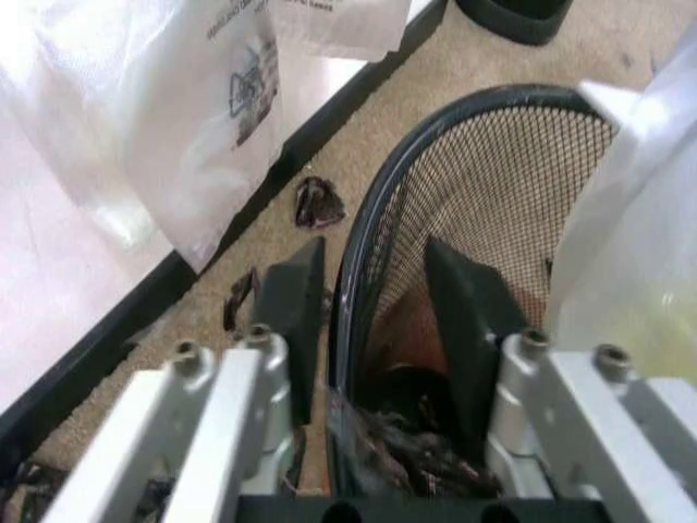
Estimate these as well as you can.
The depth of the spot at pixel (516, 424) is 0.089 m.
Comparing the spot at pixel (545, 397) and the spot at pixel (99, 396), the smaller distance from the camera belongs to the spot at pixel (545, 397).
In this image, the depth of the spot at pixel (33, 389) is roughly 0.276 m.
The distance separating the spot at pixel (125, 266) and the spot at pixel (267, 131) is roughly 0.177 m.
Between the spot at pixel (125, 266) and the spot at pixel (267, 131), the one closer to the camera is the spot at pixel (267, 131).
